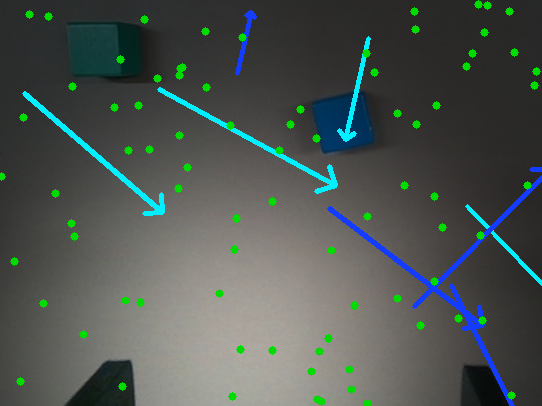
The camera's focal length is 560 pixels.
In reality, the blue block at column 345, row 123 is 2.2 inches wide.
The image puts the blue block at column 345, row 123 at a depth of 20.4 inches.
